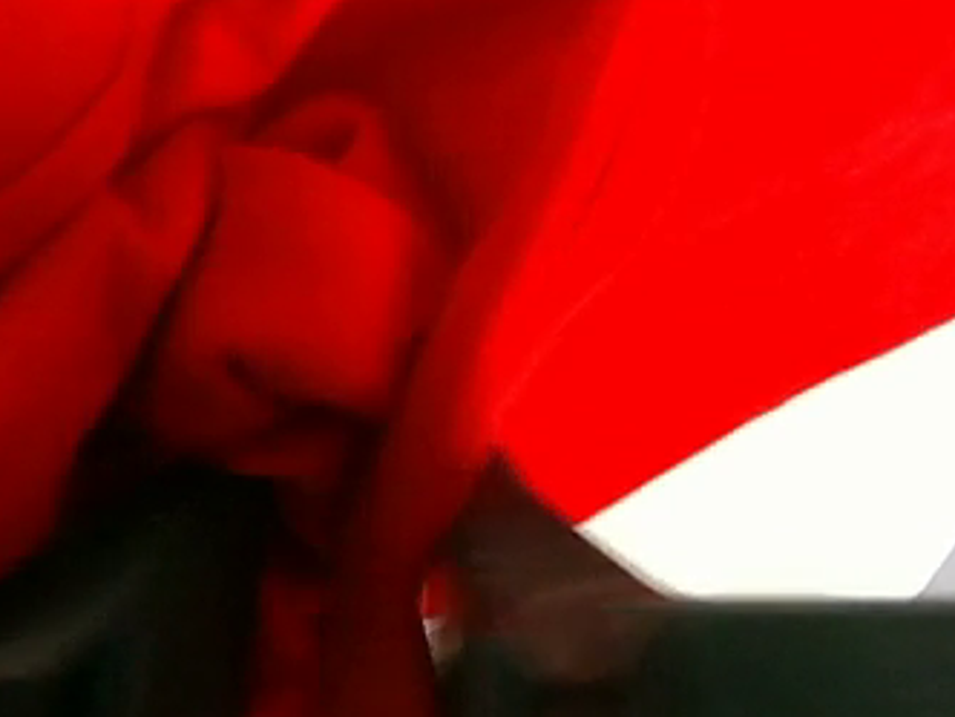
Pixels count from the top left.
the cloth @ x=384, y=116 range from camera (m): 0.124
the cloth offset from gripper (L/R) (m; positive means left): -0.005
